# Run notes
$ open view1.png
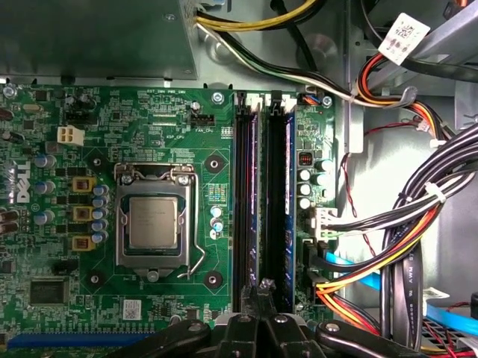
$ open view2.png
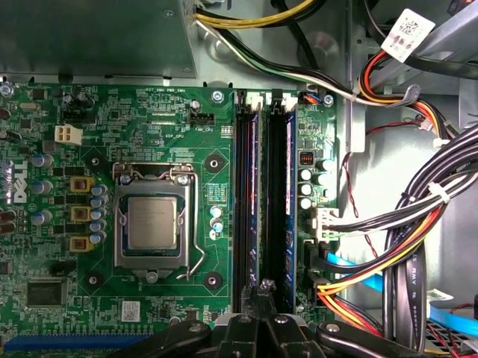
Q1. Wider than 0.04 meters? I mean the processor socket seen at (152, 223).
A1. No.

